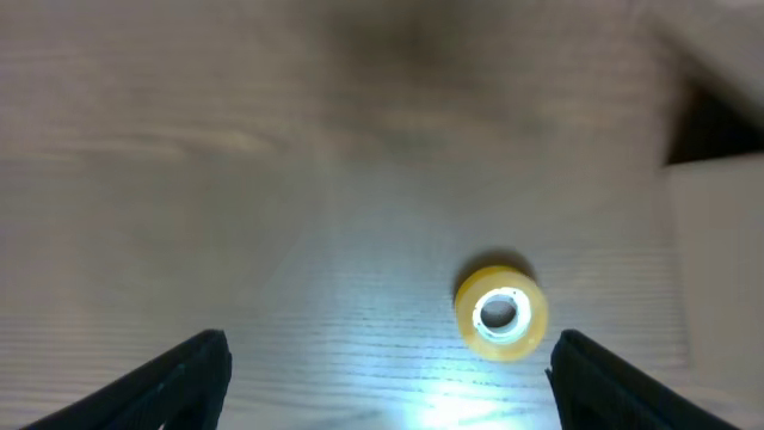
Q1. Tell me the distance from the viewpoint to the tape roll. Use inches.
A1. 9.2 inches.

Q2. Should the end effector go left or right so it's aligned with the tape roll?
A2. Right.

